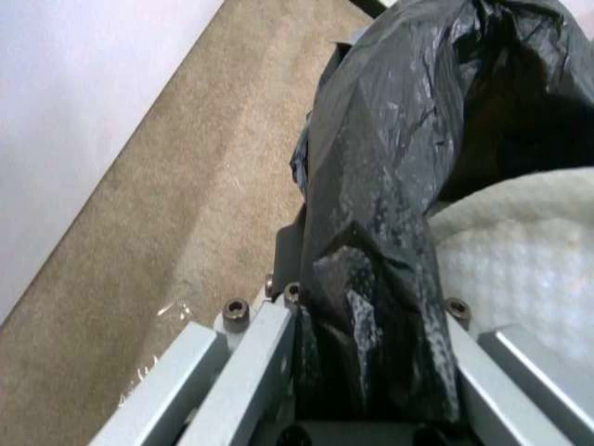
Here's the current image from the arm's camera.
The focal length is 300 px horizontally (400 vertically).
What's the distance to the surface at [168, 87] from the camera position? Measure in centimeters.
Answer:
59 cm
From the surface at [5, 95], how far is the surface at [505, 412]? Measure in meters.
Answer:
0.36 m
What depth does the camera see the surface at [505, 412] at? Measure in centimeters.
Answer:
7 cm
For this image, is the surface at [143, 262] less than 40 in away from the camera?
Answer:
yes
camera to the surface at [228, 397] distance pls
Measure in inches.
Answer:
3 in
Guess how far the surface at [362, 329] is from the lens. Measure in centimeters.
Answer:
9 cm
